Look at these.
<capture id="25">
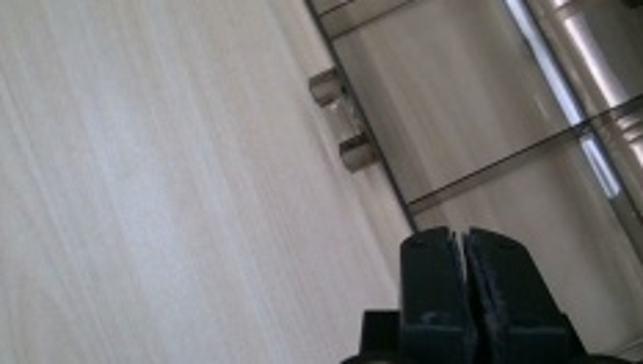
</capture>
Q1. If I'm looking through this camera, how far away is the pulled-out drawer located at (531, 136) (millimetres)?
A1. Around 207 millimetres

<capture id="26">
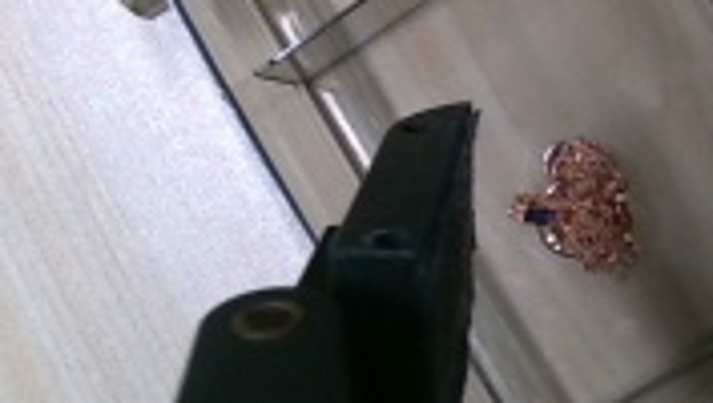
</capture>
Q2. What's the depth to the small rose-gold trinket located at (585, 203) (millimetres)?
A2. Around 136 millimetres

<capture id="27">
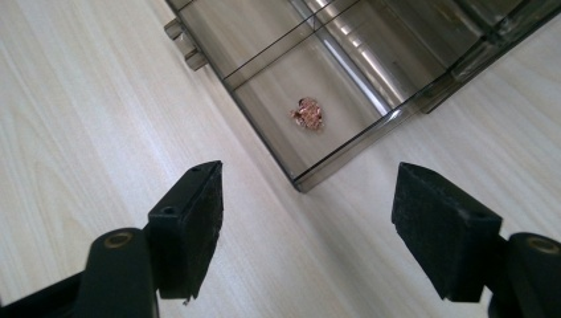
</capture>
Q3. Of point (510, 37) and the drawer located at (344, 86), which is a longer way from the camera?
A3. The drawer located at (344, 86)

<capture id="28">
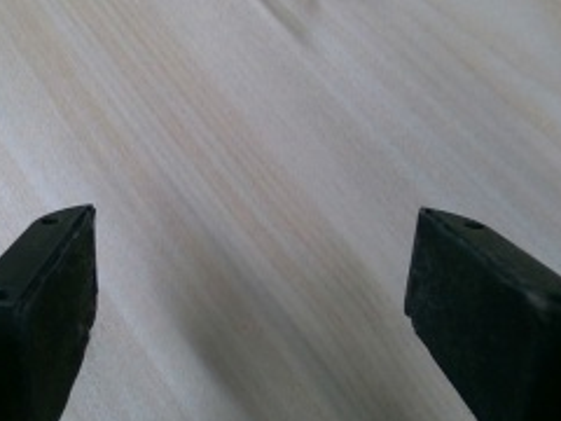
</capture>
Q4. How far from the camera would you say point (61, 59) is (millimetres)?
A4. Around 140 millimetres

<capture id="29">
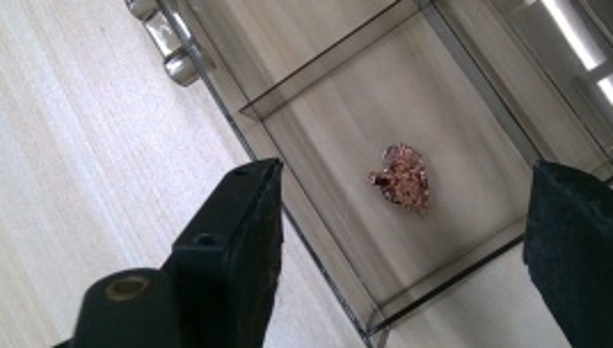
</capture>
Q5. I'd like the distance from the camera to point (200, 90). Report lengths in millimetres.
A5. Around 173 millimetres

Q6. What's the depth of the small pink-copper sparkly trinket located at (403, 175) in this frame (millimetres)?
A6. Around 154 millimetres

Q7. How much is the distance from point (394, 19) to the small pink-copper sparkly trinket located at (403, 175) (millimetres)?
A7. Around 52 millimetres

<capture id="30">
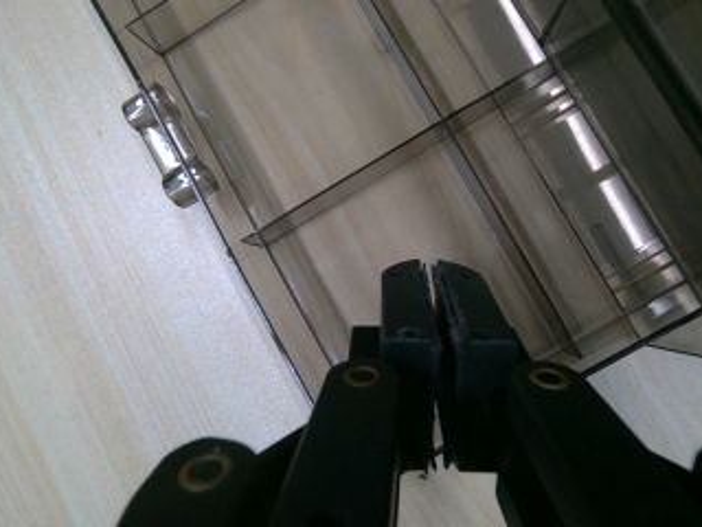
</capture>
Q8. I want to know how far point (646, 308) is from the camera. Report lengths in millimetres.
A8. Around 139 millimetres

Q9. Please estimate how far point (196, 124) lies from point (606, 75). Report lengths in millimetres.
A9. Around 120 millimetres

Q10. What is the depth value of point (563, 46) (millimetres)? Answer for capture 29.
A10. Around 150 millimetres

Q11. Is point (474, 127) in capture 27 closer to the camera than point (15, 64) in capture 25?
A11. Yes

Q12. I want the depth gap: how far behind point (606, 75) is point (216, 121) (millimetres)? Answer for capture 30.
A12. Around 64 millimetres

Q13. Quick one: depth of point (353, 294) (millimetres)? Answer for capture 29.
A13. Around 160 millimetres

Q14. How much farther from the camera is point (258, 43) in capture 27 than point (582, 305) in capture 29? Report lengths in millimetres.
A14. 111 millimetres

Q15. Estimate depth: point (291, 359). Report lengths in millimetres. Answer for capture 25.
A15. Around 204 millimetres

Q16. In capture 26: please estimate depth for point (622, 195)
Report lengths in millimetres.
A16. Around 135 millimetres

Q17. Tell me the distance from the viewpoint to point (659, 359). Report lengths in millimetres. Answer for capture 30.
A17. Around 138 millimetres

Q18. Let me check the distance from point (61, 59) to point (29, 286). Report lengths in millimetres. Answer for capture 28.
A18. Around 97 millimetres

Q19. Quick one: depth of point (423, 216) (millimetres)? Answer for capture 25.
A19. Around 207 millimetres

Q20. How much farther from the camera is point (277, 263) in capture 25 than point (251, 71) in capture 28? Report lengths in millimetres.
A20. 71 millimetres

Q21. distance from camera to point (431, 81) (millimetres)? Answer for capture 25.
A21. Around 217 millimetres

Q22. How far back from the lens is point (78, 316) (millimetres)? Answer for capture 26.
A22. Around 166 millimetres

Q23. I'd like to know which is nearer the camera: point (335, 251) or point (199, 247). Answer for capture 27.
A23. Point (199, 247)

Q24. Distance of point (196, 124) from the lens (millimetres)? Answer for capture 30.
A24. Around 157 millimetres

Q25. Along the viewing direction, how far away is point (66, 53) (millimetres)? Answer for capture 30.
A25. Around 164 millimetres

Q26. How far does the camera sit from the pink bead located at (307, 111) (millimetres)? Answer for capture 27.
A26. Around 175 millimetres

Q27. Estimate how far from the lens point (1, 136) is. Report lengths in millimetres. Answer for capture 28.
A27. Around 136 millimetres

